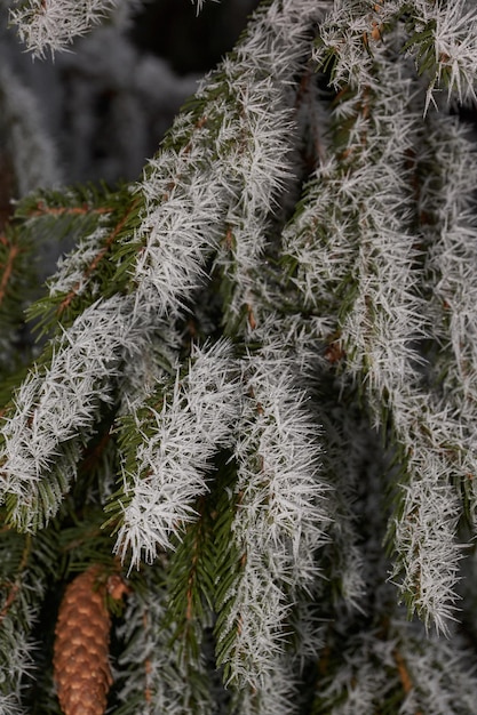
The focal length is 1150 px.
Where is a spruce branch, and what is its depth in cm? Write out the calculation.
Location: (173, 452)
Opposite edges: (127, 557), (221, 343)
Apparent size = √((221 − 127)² + (557 − 343)²) = 234 px
True size ≈ 13.0 cm
Distance from the camera = focal length × true size ÷ apparent size = 1150 × 13.0 ÷ 234 = 63.9 cm
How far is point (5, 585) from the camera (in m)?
0.74
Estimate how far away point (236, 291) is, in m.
0.73
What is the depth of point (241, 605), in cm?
65.3
